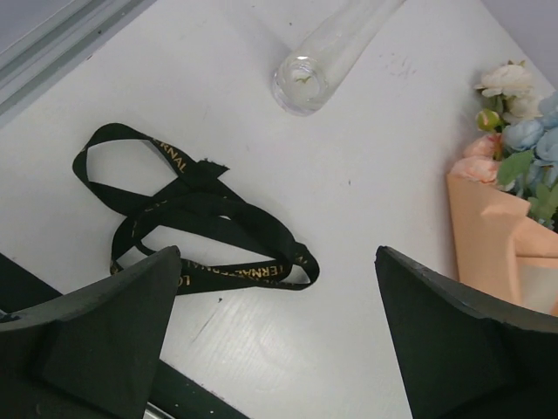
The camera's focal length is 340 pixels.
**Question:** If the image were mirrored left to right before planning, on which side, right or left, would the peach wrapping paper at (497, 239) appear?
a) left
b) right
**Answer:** a) left

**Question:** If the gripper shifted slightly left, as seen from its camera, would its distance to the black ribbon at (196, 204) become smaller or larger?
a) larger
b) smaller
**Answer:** b) smaller

